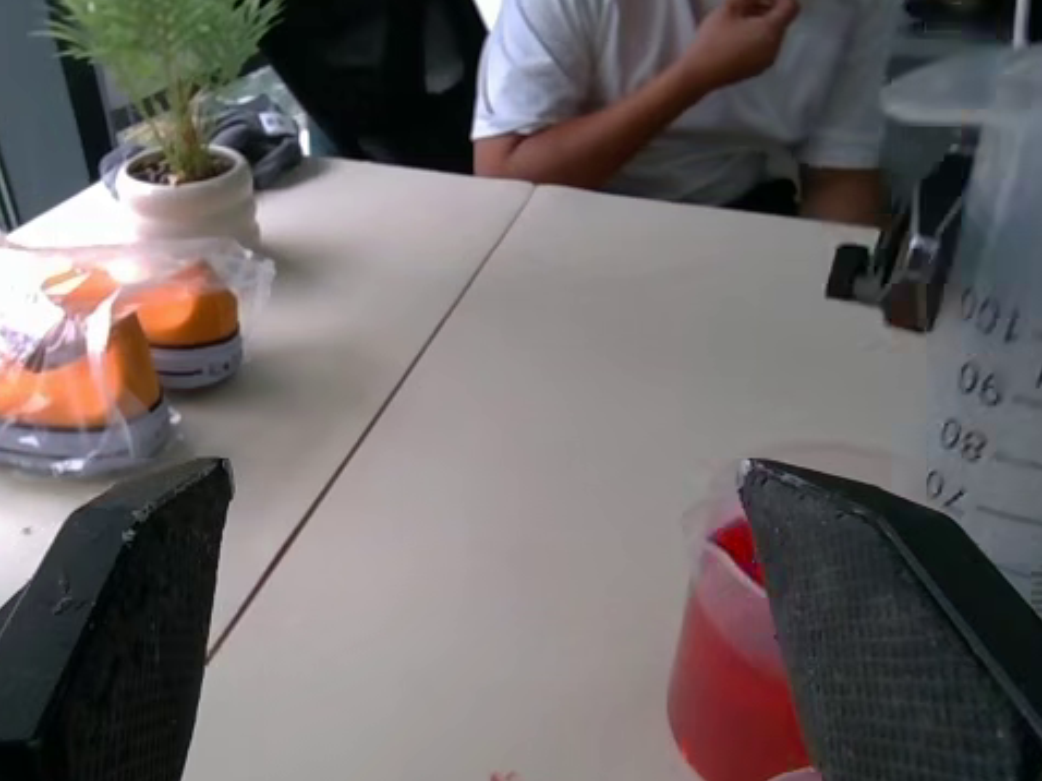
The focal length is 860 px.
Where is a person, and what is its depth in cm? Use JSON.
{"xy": [687, 31], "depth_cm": 93.2}
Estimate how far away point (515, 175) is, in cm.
98.0
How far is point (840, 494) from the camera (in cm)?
8.2
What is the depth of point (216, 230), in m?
0.59
